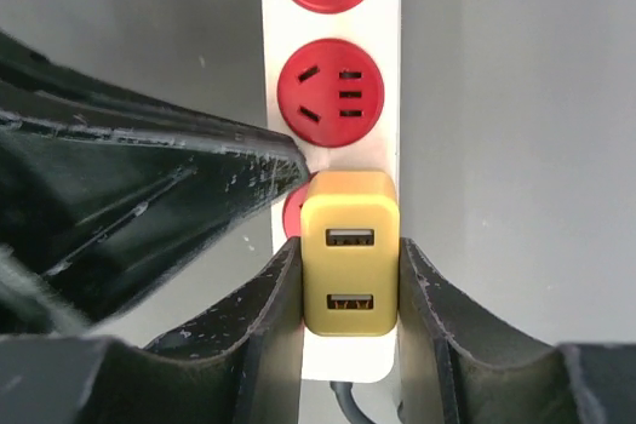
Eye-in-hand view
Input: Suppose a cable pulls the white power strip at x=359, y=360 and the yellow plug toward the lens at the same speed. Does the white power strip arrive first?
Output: No
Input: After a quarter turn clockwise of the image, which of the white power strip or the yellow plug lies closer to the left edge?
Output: The white power strip
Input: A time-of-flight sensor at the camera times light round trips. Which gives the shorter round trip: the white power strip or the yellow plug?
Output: The yellow plug
